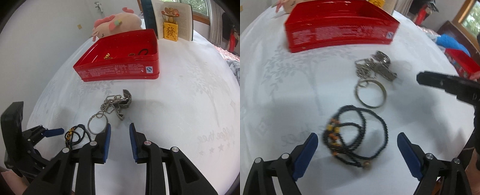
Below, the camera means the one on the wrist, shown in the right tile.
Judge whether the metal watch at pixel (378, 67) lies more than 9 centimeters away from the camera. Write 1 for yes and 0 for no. 1
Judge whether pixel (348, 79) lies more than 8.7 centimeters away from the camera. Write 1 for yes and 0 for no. 1
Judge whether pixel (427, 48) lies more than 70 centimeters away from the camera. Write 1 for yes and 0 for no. 0
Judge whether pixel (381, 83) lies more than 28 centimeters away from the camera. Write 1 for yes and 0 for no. 0
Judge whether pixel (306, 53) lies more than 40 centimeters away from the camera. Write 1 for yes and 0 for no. 0
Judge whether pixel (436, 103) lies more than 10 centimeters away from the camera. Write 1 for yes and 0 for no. 1
